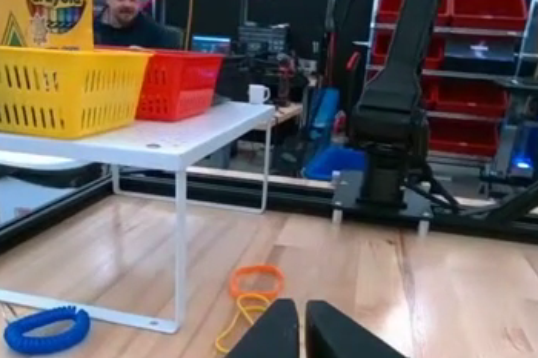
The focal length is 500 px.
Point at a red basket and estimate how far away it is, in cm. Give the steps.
Pixel: (484, 9)
Edges: (451, 8), (527, 12)
Apparent span = √((527 − 451)² + (12 − 8)²) = 76 px
Real span ≈ 52.0 cm
Depth = focal length × real span ÷ apparent span = 500 × 52.0 ÷ 76 = 342.1 cm
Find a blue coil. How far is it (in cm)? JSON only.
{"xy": [26, 344], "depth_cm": 33.5}
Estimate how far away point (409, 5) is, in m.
0.604
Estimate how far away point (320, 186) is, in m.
0.715
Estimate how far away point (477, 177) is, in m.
3.559
